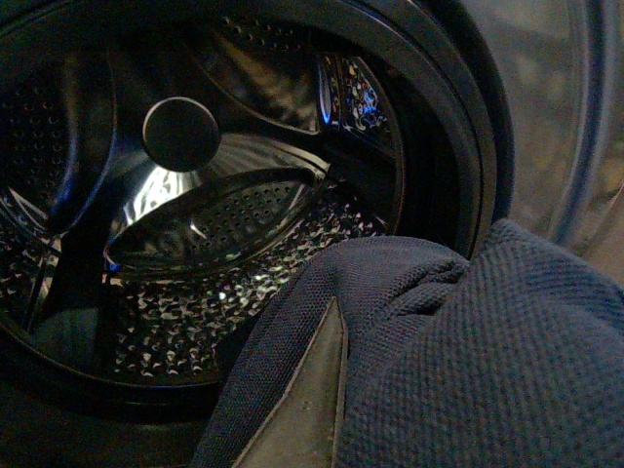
Is the drum located at x=215, y=245 nearer to the camera than the point at x=565, y=453, or the other way round? Answer in a sentence.
Out of the point at x=565, y=453 and the drum located at x=215, y=245, closest to the camera is the point at x=565, y=453.

What's the distance from my viewpoint to the clothes located at x=507, y=370? Give it in centimetres. A rough figure will do. Answer in a sentence.
The range from the camera to the clothes located at x=507, y=370 is 6 cm.

What's the 3D distance the clothes located at x=507, y=370 to the drum located at x=215, y=245? Give it in centimetres. A rough figure will do. Reply in plain English.
Straight-line distance, the clothes located at x=507, y=370 to the drum located at x=215, y=245: 65 cm.

Who's farther from the camera here, the point at x=356, y=111 or the point at x=448, y=144? Answer in a sentence.
Looking at the point at x=356, y=111 and the point at x=448, y=144, the one further back is the point at x=356, y=111.

I need to know which of the point at x=277, y=381 and the point at x=23, y=190 is farther from the camera. Answer in a sentence.
Of the pair the point at x=277, y=381 and the point at x=23, y=190, the one farther out is the point at x=23, y=190.

